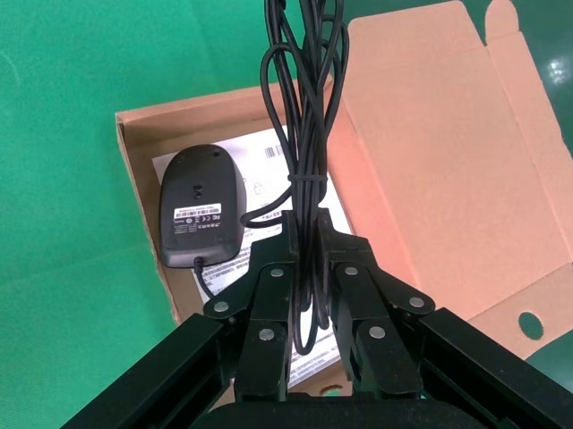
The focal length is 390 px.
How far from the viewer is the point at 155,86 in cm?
33.3

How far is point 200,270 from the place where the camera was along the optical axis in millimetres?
273

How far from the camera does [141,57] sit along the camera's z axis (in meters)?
0.335

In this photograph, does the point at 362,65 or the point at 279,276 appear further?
the point at 362,65

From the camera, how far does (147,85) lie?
331mm

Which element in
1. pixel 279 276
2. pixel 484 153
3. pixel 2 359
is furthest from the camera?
pixel 484 153

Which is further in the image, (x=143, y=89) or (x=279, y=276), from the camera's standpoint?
(x=143, y=89)

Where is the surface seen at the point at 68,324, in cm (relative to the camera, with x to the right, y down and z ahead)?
(-15.7, 8.0, 27.6)

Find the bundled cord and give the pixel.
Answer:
(307, 134)

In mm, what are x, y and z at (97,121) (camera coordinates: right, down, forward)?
(-152, -75, 310)

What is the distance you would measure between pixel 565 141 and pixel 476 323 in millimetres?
259

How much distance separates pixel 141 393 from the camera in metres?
0.075

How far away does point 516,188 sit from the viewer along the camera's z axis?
37.2 centimetres

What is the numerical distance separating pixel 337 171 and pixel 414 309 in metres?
0.254

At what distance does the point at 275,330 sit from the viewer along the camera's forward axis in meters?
0.091

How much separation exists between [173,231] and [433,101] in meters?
0.256

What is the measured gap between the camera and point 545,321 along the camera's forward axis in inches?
13.69

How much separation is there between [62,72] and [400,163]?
28.4 cm
